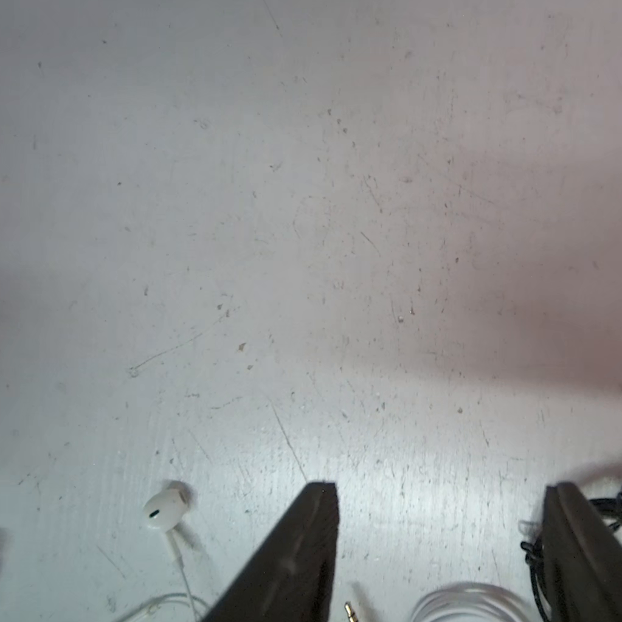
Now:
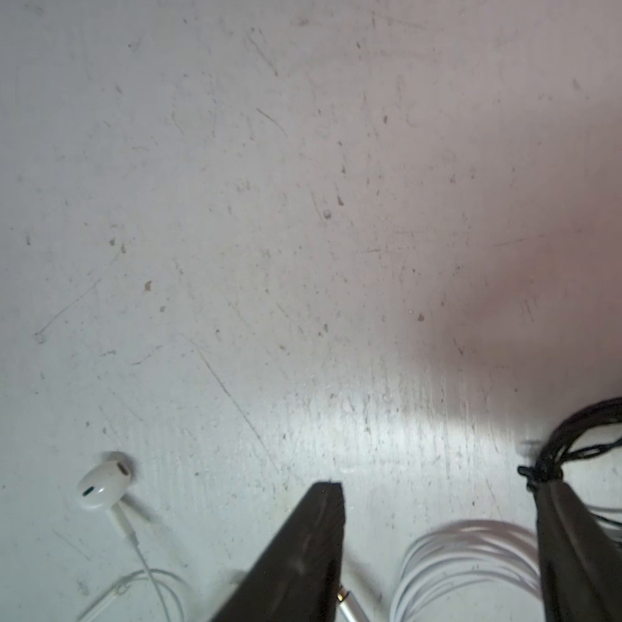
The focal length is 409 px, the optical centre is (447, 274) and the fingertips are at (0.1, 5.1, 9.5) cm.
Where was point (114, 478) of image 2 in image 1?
[175, 505]
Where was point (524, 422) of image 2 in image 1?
[528, 506]
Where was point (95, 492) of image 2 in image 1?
[159, 515]
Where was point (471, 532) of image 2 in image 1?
[474, 593]
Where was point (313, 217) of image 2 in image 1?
[389, 319]
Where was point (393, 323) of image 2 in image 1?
[437, 411]
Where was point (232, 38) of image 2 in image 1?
[352, 179]
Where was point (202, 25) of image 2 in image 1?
[331, 165]
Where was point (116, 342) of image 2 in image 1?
[202, 387]
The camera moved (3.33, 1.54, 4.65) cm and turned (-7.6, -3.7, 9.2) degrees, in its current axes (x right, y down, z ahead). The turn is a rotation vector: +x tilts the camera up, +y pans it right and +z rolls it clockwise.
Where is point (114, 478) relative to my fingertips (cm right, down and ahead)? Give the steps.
Same point in image 1: (175, 505)
Lens distortion: small
With the camera's turn undone = (175, 505) rotated by (7.6, 3.7, -9.2) degrees = (259, 465)
Shift in x = 259 - 114 = 145 px
Pixels from centre = 259 - 447 = -188 px
Depth = (focal length * move right - pixels from centre * move ahead) / shift = (409 * 3.33 - (-188) * 4.65) / 145 = (1361.97 - (-874.2)) / 145 = 2236.17 / 145 = 15.4 cm
Right of the camera ~ -12.5 cm
Down from the camera ~ 7.2 cm
From the fingertips = (right, down, depth) - fingertips = (-12.5, 7.2, 15.4) - (0.1, 5.1, 9.5) = (-12.6, 2.1, 5.9) cm
Between the fingers? no
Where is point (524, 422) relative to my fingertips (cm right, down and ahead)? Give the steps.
Same point in image 1: (528, 506)
Lens distortion: small
With the camera's turn undone = (528, 506) rotated by (7.6, 3.7, -9.2) degrees = (580, 426)
Shift in x = 580 - 524 = 56 px
Pixels from centre = 580 - 447 = 133 px
Depth = (focal length * move right - pixels from centre * move ahead) / shift = (409 * 3.33 - 133 * 4.65) / 56 = (1361.97 - 618.45) / 56 = 743.52 / 56 = 13.3 cm
Right of the camera ~ 2.5 cm
Down from the camera ~ 4.5 cm
From the fingertips = (right, down, depth) - fingertips = (2.5, 4.5, 13.3) - (0.1, 5.1, 9.5) = (2.4, -0.6, 3.8) cm
Between the fingers? no
